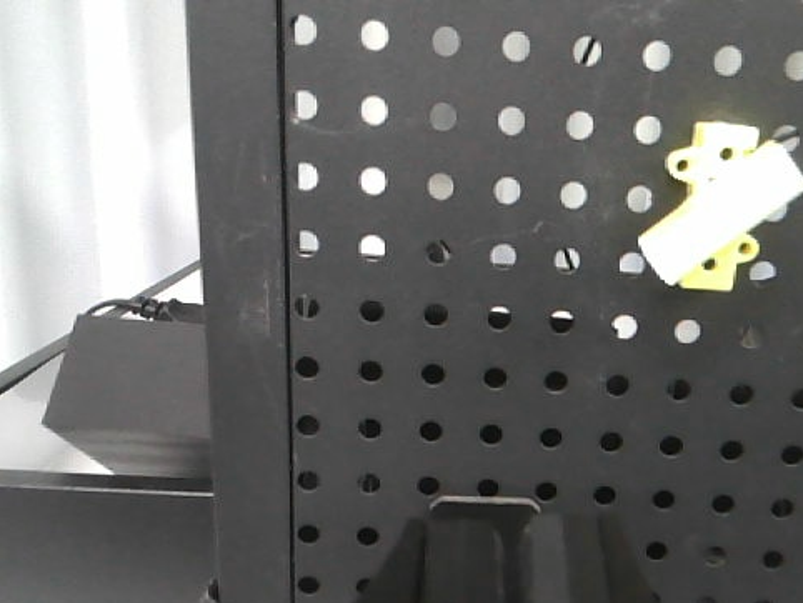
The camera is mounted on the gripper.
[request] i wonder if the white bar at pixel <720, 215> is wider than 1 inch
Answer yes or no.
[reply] No
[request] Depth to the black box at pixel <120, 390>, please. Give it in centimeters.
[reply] 25.4 centimeters
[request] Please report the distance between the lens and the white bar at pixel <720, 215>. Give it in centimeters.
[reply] 17.8 centimeters
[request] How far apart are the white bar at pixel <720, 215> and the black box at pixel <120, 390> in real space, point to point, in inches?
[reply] 7.3 inches
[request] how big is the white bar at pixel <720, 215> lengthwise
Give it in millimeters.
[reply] 36 millimeters
